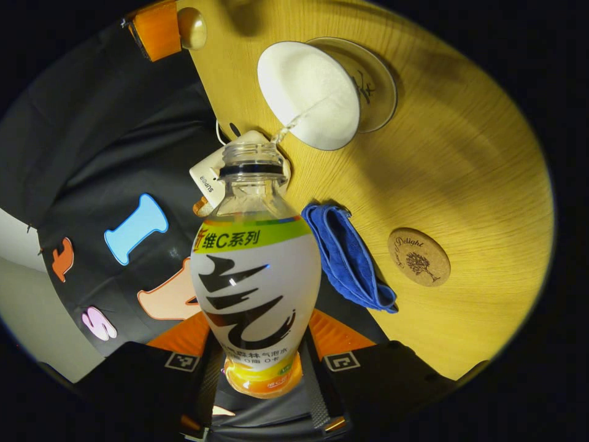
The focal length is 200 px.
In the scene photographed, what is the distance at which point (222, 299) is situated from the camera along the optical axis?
0.071 metres

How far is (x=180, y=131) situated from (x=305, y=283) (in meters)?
0.757

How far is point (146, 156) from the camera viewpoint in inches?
21.23

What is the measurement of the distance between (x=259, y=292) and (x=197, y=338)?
0.057 m

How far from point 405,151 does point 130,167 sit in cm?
81.6

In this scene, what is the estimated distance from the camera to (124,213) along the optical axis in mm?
537

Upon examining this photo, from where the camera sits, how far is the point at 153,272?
0.528 metres

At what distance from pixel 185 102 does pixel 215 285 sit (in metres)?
0.806

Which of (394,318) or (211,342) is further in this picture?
(394,318)

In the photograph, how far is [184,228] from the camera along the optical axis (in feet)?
2.001

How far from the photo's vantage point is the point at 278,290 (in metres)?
0.075

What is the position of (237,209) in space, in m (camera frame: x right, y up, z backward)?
(-0.025, 0.006, -0.084)

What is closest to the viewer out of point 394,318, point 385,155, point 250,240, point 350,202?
point 250,240

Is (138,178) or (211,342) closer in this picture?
(211,342)

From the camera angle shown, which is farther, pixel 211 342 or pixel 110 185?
pixel 110 185

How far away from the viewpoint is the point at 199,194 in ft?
2.019

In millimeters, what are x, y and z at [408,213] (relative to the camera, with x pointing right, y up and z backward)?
(108, 8, -163)

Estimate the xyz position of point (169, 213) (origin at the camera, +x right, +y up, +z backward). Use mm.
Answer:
(-437, 33, -591)

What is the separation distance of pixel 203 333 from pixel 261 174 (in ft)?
0.342

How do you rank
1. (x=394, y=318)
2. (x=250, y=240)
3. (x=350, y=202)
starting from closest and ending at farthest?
1. (x=250, y=240)
2. (x=350, y=202)
3. (x=394, y=318)

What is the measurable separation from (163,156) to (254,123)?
1.596 feet

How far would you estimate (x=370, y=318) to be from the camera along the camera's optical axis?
23.21 inches

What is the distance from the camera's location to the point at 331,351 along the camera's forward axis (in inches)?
3.12
